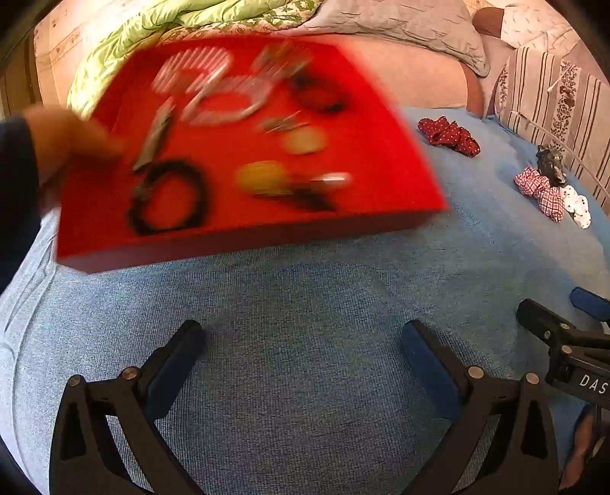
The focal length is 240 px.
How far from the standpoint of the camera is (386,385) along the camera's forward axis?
0.089 m

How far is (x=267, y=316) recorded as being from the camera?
0.117 meters

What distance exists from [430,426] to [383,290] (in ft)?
0.255

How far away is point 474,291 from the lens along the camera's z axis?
12.0 cm

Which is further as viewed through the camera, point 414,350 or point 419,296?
point 419,296

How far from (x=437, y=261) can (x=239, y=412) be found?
145 mm

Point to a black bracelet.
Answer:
(167, 198)

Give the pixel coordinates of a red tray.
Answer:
(228,243)

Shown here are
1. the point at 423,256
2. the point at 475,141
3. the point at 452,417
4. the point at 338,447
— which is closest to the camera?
the point at 452,417

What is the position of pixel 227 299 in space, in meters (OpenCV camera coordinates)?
(-0.042, 0.025, 0.124)

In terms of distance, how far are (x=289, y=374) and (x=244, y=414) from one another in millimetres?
29

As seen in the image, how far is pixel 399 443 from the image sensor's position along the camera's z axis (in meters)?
0.069

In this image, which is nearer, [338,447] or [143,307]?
[338,447]

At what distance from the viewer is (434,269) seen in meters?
0.134

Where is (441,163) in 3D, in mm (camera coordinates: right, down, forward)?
(169, -112, 235)

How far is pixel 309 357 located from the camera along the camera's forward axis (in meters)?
0.102

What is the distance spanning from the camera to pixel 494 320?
10.4 centimetres

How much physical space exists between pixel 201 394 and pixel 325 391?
5.7 centimetres

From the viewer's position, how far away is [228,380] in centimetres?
9.3
